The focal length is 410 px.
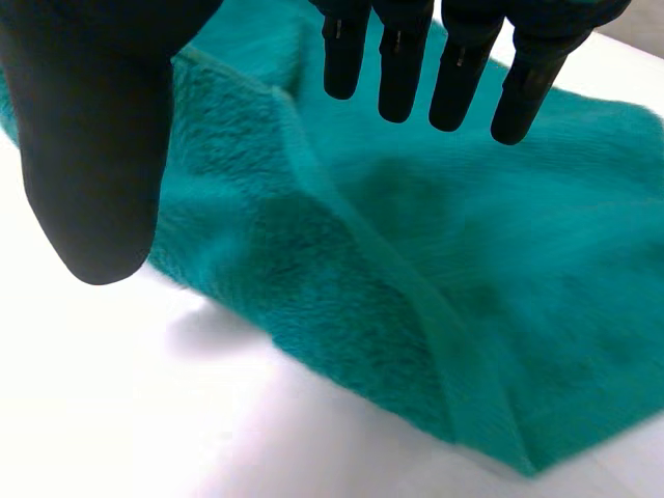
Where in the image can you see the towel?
[436, 259]

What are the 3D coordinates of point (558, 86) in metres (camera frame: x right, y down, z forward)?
(0.206, -0.142, 0.363)

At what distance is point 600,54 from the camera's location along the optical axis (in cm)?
46.0

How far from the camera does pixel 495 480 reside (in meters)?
0.133

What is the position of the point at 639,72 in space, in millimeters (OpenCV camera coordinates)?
(336, -188, 438)

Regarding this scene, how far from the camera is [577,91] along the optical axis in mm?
362

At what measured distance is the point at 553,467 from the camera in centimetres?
13.7

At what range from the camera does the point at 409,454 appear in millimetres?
136

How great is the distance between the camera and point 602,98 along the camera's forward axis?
36.2 cm

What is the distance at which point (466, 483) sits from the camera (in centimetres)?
13.2

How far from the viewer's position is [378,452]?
13.6cm
